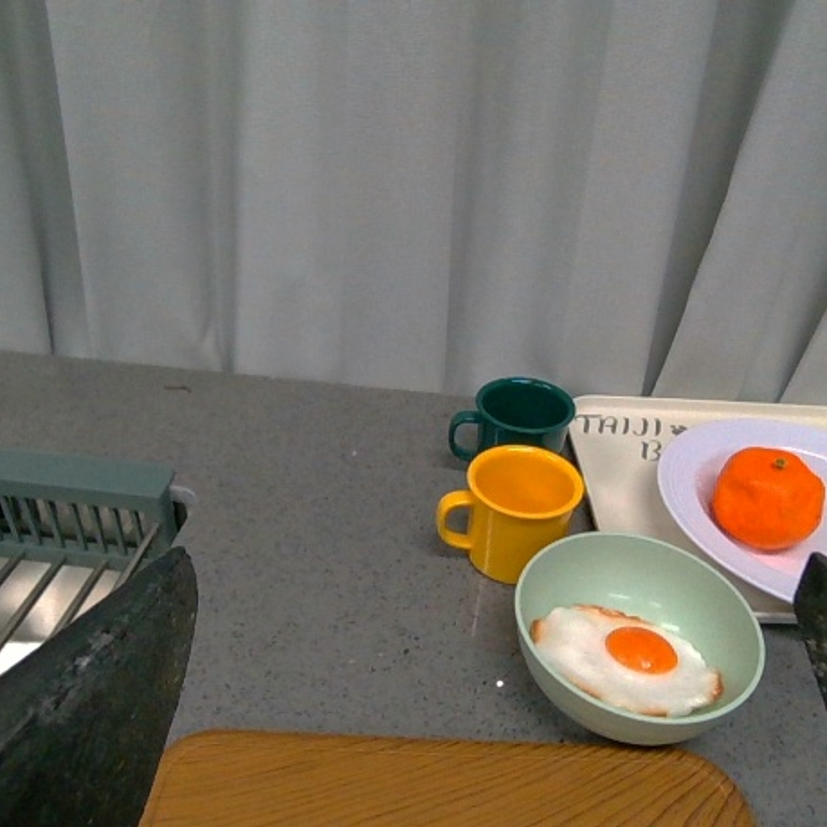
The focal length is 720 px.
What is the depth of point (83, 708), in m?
0.071
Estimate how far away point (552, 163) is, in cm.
57.8
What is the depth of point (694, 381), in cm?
67.4
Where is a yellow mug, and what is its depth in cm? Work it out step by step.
Pixel: (523, 494)
Endpoints: (471, 556), (554, 454)
Apparent size = √((554 − 471)² + (556 − 454)²) = 132 px
Physical size ≈ 9.0 cm
Depth = focal length × physical size ÷ apparent size = 720 × 9.0 ÷ 132 = 49.1 cm
